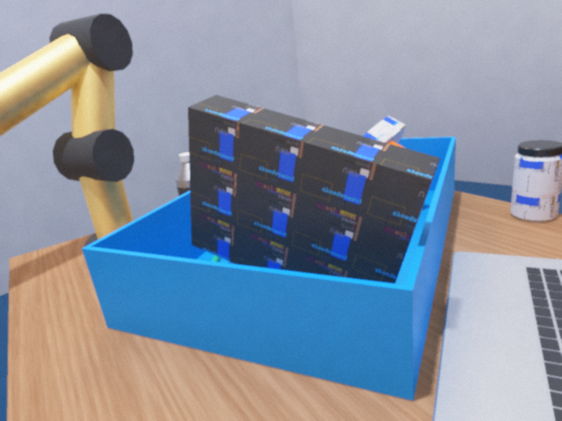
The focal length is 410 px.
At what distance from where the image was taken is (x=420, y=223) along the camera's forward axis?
74.2cm

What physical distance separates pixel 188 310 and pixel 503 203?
0.640 metres

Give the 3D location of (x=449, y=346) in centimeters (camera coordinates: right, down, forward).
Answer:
(17.7, 14.3, 42.7)

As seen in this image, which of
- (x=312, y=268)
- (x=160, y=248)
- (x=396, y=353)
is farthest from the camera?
(x=160, y=248)

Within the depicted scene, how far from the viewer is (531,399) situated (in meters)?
0.354

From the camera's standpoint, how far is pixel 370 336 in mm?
374

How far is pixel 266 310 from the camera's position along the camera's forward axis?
16.43 inches

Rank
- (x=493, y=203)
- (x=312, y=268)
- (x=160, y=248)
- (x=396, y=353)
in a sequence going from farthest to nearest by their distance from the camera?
(x=493, y=203) → (x=160, y=248) → (x=312, y=268) → (x=396, y=353)

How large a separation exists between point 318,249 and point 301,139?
0.131 meters

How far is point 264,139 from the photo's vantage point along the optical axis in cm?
43.2

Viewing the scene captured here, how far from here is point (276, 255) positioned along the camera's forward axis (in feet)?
1.658

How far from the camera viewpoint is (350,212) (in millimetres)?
427

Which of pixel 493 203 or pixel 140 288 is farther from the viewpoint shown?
pixel 493 203

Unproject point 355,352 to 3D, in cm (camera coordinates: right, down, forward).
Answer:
(7.1, 13.5, 38.8)

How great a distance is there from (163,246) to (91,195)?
0.193 metres

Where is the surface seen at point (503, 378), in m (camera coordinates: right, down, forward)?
(0.207, 0.157, 0.379)

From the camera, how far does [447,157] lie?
0.701m

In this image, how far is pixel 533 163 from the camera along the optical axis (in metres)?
0.665

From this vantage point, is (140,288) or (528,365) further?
(140,288)

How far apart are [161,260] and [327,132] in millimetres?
232

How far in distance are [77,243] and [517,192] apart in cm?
86.1

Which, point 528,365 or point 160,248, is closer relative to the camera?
point 528,365

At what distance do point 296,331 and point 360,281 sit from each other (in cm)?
9.4
